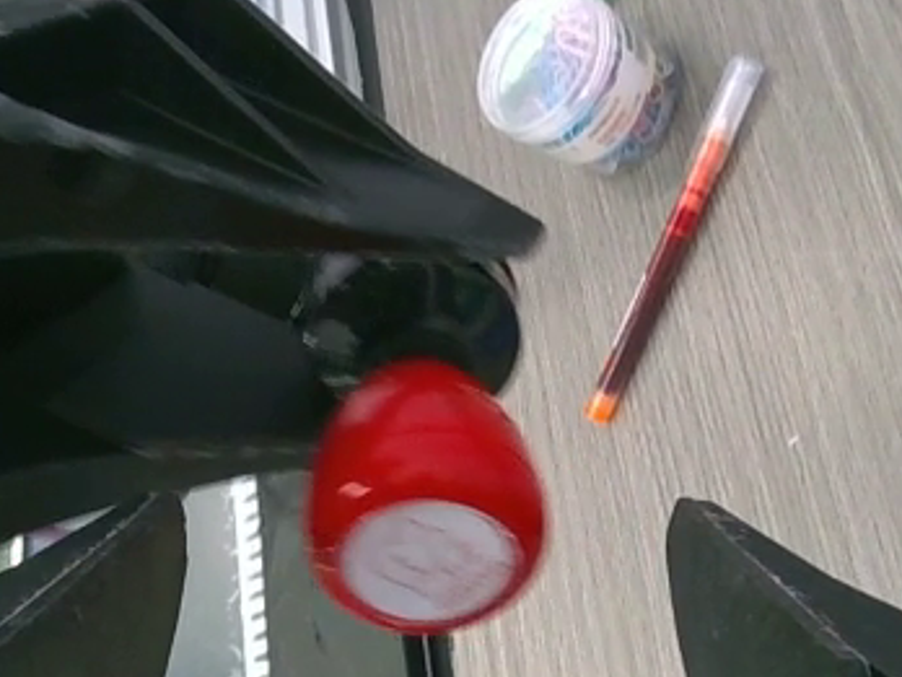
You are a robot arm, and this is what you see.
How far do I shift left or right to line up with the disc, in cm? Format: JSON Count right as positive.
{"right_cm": 5.1}

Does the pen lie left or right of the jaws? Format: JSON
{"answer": "right"}

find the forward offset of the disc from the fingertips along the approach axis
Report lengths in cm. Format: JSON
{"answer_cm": 24.4}

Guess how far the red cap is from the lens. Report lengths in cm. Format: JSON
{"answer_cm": 13.5}

